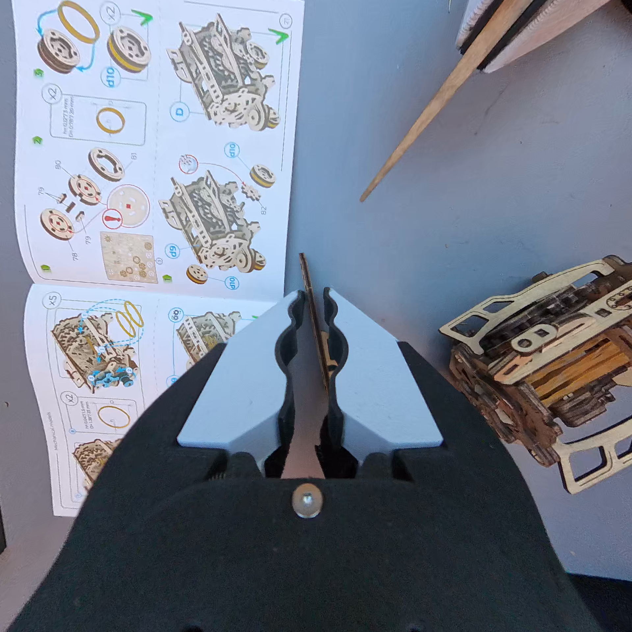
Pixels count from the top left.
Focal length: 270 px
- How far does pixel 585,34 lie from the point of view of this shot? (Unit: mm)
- 136 mm
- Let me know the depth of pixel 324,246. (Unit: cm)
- 15.1 cm
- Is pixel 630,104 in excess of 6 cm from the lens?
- Yep
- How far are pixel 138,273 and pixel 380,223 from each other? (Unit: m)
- 0.138 m
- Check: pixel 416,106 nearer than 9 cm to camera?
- Nope
